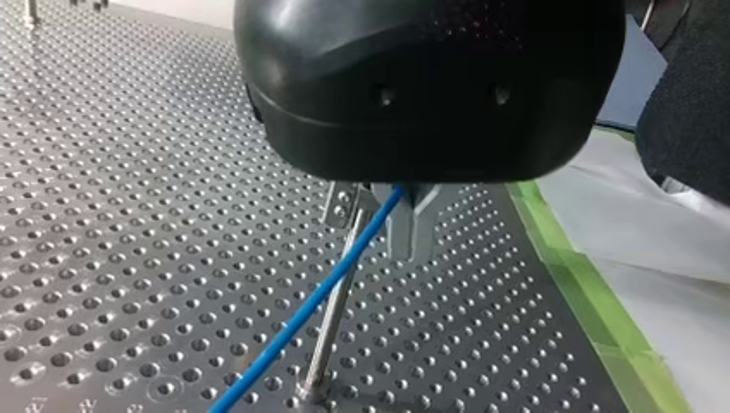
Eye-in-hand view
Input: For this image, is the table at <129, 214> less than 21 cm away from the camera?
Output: no
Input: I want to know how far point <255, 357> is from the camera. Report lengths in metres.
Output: Roughly 0.279 m.
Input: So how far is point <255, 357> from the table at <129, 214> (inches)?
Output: The distance is about 5.8 in.
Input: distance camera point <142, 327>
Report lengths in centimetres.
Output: That's 27.8 cm.
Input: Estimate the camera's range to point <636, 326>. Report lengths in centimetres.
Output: Estimated at 39.7 cm.
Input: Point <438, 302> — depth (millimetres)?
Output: Its depth is about 359 mm.
